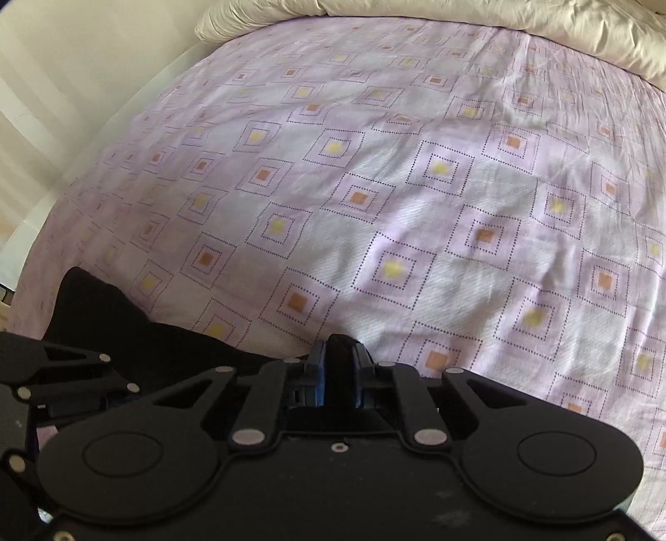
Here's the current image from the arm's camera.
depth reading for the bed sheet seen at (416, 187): 19 centimeters
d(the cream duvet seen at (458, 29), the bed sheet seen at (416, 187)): 31 centimeters
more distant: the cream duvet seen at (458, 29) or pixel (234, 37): pixel (234, 37)
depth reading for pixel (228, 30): 48 centimeters
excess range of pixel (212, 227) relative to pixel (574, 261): 8 centimeters
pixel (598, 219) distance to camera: 15 centimeters
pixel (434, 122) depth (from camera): 22 centimeters
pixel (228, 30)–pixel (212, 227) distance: 56 centimeters
